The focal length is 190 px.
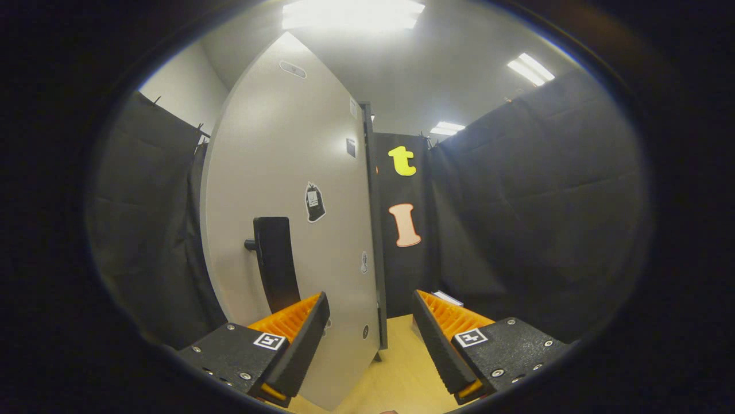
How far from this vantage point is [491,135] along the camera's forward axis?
74.3 cm

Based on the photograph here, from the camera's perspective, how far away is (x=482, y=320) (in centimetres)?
8.1

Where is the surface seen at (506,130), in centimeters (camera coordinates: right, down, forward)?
(64.2, -45.8, 64.1)

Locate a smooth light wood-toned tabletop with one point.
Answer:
(396,374)

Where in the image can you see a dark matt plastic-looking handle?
(274,261)

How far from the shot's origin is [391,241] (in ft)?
3.542

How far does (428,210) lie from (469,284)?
577 millimetres

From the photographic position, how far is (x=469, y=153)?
91.9 centimetres

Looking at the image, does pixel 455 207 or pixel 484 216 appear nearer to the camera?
pixel 484 216

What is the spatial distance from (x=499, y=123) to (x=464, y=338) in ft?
3.361

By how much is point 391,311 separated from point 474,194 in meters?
0.919

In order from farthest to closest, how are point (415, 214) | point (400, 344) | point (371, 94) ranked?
1. point (371, 94)
2. point (415, 214)
3. point (400, 344)

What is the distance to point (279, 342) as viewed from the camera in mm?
63

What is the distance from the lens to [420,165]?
1.198 metres

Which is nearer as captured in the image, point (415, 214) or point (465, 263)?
point (465, 263)

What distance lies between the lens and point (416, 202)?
1.144 m

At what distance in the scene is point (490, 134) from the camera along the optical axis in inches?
29.37

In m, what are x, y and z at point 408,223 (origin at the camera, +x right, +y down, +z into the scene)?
(0.220, 0.065, 1.111)

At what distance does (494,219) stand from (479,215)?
109 mm
